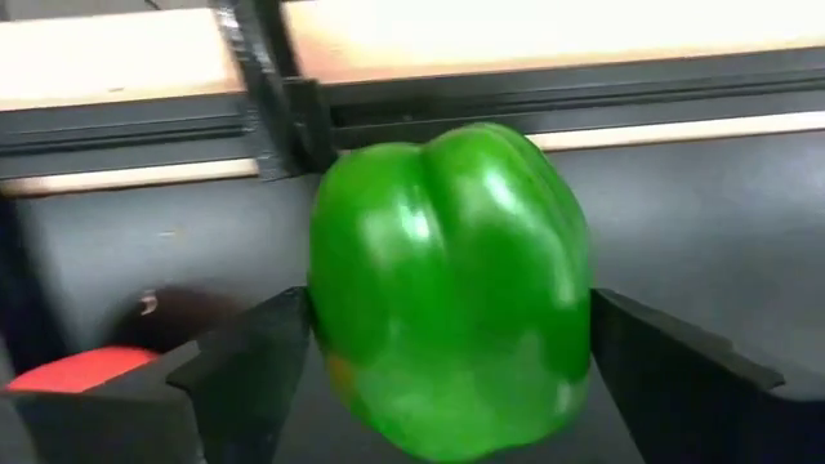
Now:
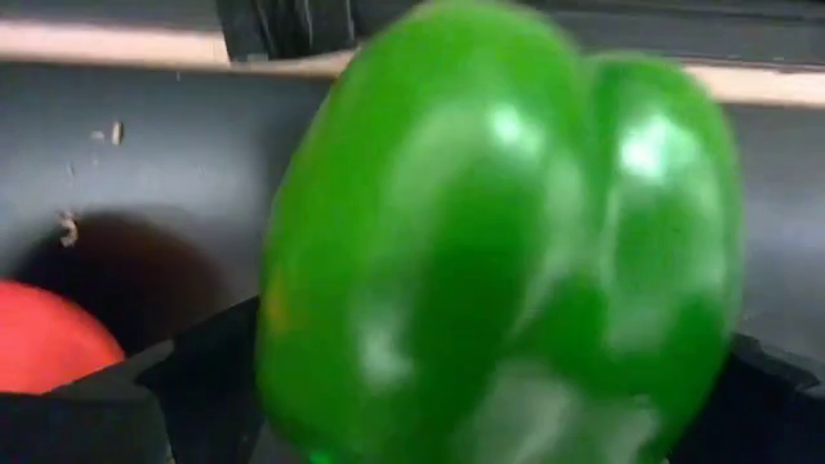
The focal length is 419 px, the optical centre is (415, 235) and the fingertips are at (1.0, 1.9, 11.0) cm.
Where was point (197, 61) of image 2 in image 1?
[234, 176]
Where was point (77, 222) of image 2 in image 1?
[158, 296]
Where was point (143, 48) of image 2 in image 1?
[194, 172]
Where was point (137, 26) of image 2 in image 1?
[189, 159]
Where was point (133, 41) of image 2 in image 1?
[186, 169]
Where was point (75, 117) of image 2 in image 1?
[147, 225]
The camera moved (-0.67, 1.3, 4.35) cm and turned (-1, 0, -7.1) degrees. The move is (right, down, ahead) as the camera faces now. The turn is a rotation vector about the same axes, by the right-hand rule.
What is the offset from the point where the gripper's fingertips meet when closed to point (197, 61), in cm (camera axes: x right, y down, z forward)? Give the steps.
Match in image 1: (234, 176)
Lens distortion: small
Corrected for the turn = (234, 176) rotated by (1, 0, 7.1) degrees = (243, 147)
Shift in y = 147 − 61 = 86 px
Pixels from centre = 147 − 235 = -88 px
Depth = (focal length × move down − pixels from centre × move ahead) / shift = (419 × 1.3 − (-88) × 4.35) / 86 = (544.7 − (-382.8)) / 86 = 927.5 / 86 = 10.8 cm
Right of the camera = (x − centre x) × depth / focal length = (197 − 415) × 10.8 / 419 = -5.6 cm
Down from the camera = (y − centre y) × depth / focal length = (61 − 235) × 10.8 / 419 = -4.5 cm
Offset = (right, down, depth) − fingertips = (-5.6, -4.5, 10.8) − (1.0, 1.9, 11.0) = (-6.6, -6.4, -0.2) cm
Between the fingers? no
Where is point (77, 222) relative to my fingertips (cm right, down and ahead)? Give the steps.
Match in image 1: (158, 296)
Lens distortion: small
Corrected for the turn = (158, 296) rotated by (1, 0, 7.1) degrees = (153, 256)
Shift in x = 153 − 77 = 76 px
Pixels from centre = 153 − 415 = -262 px
Depth = (focal length × move right − pixels from centre × move ahead) / shift = (419 × (-0.67) − (-262) × 4.35) / 76 = (-280.73 − (-1139.7)) / 76 = 858.97 / 76 = 11.3 cm
Right of the camera = (x − centre x) × depth / focal length = (77 − 415) × 11.3 / 419 = -9.1 cm
Down from the camera = (y − centre y) × depth / focal length = (222 − 235) × 11.3 / 419 = -0.4 cm
Offset = (right, down, depth) − fingertips = (-9.1, -0.4, 11.3) − (1.0, 1.9, 11.0) = (-10.1, -2.3, 0.3) cm
Between the fingers? no
